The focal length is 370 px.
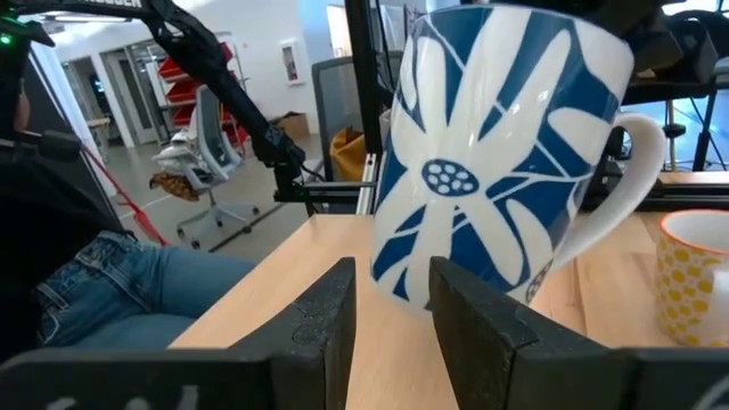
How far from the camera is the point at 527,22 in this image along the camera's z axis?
110 millimetres

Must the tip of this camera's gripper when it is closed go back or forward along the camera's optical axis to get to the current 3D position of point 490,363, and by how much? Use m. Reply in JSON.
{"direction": "back", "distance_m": 0.041}

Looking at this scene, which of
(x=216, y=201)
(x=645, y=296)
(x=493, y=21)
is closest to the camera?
(x=493, y=21)

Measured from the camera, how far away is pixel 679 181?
2.072 feet

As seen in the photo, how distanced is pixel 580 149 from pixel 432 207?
0.051 m

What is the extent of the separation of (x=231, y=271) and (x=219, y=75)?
1.274 ft

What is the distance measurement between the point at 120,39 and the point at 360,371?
568.0cm

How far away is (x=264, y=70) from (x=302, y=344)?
5.216 m

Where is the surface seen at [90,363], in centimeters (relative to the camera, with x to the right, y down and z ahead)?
(-2.6, 1.5, 3.5)

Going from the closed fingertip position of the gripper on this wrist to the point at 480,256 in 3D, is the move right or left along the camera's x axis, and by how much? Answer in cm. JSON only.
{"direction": "right", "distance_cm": 3.1}

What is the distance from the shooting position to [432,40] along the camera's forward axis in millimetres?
125

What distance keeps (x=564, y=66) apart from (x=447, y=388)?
13.9 centimetres

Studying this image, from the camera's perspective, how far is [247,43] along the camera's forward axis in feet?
15.265

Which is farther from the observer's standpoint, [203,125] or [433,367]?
[203,125]

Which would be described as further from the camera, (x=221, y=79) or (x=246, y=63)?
(x=246, y=63)

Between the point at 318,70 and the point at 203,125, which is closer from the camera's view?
the point at 318,70

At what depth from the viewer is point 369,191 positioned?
684 mm

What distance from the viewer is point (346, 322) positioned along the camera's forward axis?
84mm

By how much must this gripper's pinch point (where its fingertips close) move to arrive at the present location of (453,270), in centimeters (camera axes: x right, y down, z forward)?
(1.3, -0.2, -1.4)

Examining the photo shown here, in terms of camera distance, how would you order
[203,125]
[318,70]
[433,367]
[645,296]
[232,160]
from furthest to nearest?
[232,160]
[203,125]
[318,70]
[645,296]
[433,367]

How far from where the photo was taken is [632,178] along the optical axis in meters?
0.155

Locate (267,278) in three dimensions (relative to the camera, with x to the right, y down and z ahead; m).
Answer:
(-0.071, 0.054, 0.280)

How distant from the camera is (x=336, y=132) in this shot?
170.2cm

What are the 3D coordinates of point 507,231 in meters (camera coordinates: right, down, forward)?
(0.049, 0.008, 0.125)

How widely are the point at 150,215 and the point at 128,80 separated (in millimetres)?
2587

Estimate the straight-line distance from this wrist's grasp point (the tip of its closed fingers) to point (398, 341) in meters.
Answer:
0.105

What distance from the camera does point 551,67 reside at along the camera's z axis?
0.364 ft
